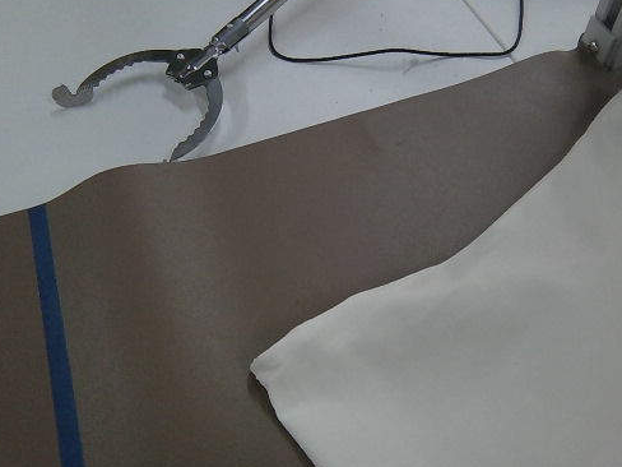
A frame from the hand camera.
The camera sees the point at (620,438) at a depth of 25.8 cm.
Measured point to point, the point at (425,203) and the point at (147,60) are 33.8 cm apart.
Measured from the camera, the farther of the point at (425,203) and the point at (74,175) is the point at (74,175).
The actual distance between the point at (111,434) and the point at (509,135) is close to 28.1 cm.
